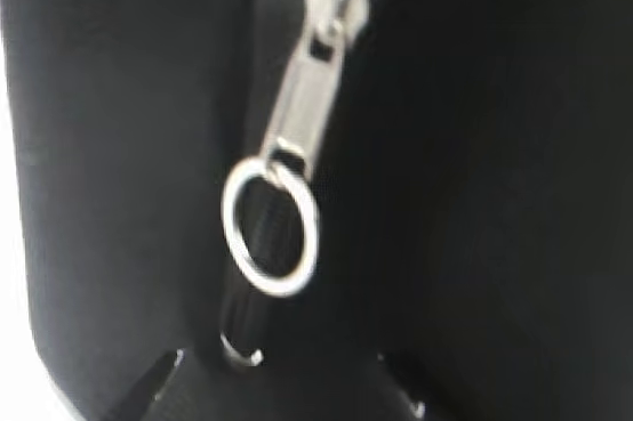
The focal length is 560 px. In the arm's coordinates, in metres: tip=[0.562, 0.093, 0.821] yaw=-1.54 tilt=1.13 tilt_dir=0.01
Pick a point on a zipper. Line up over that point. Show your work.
Zipper: pixel (302, 108)
Spot straight below the gripper: (279, 403)
Offset right in the picture ≈ 0.000 m
Offset up in the picture ≈ 0.023 m
Picture right, in the arm's axes = (cos(yaw), sin(yaw)) = (cos(-1.54), sin(-1.54)) = (0.031, -1.000)
Picture up, in the arm's axes = (-sin(yaw), cos(yaw)) = (1.000, 0.031)
Move = offset right * picture right + offset up * picture up = 0.000 * (0.031, -1.000) + 0.023 * (1.000, 0.031) = (0.023, 0.001) m
Target = tip + move = (0.562, 0.093) + (0.023, 0.001) = (0.585, 0.094) m
Distance to move = sqrt(0.023^2 + 0.001^2) = 0.023 m
Lined up to begin with (within 0.02 m)? 0.023 >= 0.02, so no
